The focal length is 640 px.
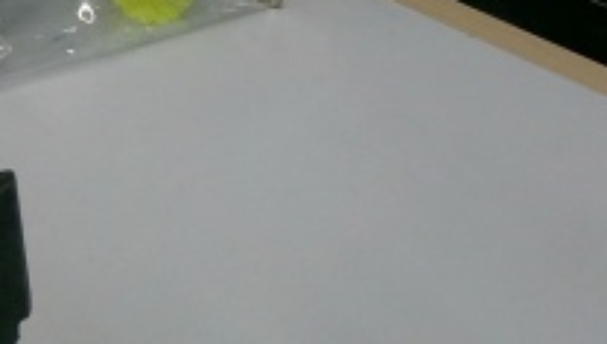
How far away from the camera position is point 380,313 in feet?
0.834

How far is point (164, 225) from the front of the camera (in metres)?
0.274

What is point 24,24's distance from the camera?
391 millimetres

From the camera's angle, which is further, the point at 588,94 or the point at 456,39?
the point at 456,39

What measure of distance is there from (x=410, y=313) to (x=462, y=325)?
0.021 metres

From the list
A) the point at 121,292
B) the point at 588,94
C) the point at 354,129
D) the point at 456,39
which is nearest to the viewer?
the point at 121,292

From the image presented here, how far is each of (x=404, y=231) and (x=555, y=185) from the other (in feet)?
0.322

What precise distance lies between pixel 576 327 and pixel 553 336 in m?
0.013

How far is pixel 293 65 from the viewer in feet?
1.310

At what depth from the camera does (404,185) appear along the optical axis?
12.62 inches

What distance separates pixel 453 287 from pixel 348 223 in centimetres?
5.4

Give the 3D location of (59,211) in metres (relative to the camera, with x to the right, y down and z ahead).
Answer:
(-0.106, 0.017, 0.273)

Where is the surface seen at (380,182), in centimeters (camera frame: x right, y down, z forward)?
(3.9, 0.5, 32.0)

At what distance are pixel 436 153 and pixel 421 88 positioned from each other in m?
0.067

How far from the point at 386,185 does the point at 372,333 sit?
0.305 ft

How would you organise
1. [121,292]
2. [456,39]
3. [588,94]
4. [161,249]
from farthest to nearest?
[456,39] > [588,94] > [161,249] > [121,292]

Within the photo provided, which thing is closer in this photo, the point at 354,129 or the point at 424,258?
the point at 424,258

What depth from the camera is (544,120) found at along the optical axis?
0.384 meters

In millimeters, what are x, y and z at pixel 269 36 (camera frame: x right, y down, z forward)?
(-23, -92, 426)

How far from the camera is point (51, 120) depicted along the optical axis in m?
0.321

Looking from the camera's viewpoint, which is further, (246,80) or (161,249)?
(246,80)

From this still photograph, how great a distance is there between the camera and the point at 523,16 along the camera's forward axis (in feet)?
6.403

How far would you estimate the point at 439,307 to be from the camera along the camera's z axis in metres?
0.260
